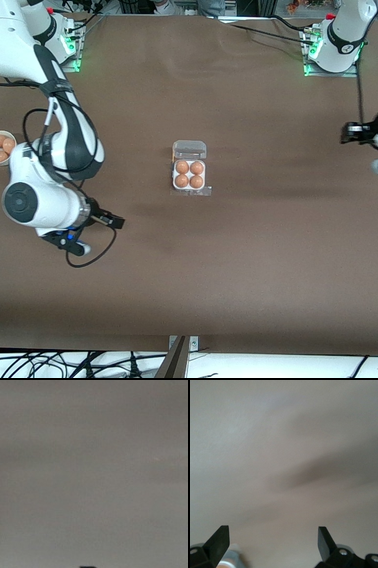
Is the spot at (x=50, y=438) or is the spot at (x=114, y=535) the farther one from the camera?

Looks like the spot at (x=114, y=535).

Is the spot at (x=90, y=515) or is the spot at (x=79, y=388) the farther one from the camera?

Looks like the spot at (x=90, y=515).

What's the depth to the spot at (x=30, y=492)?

Somewhere near 21.6in.

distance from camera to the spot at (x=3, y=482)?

Around 20.8in.

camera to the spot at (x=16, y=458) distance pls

20.4in from the camera.

